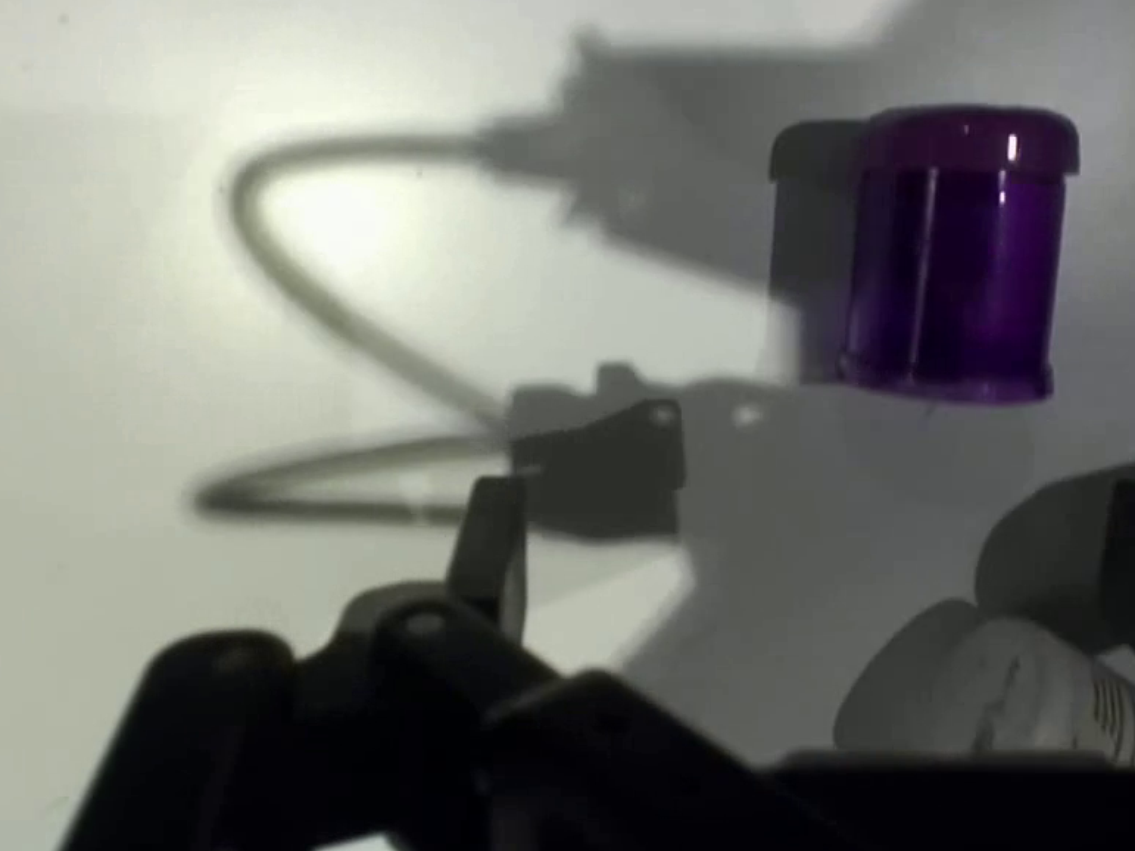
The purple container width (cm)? 4.2
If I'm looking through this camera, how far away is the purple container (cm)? 21.9
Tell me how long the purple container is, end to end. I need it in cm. 6.0
